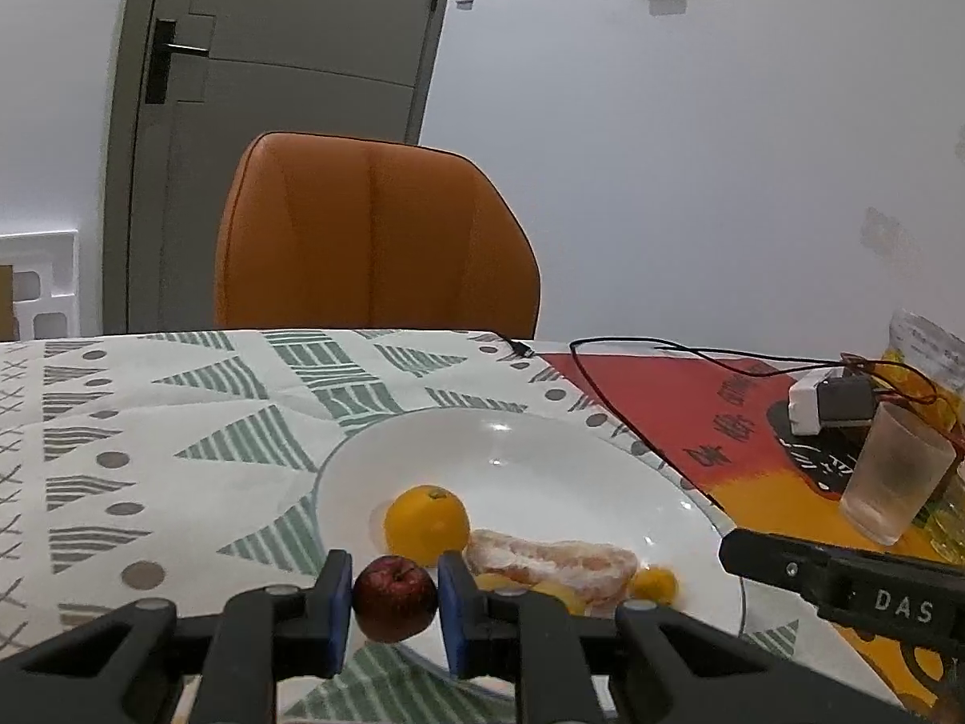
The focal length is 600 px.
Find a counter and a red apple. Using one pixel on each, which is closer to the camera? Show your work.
Counter: at (4, 434), depth ~ 29.5 cm
Red apple: at (396, 598), depth ~ 13.0 cm
Comparison: 13.0 < 29.5
Closer to the camera: red apple
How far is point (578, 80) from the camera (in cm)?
106.2
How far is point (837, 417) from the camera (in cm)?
50.8
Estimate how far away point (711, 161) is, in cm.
82.7
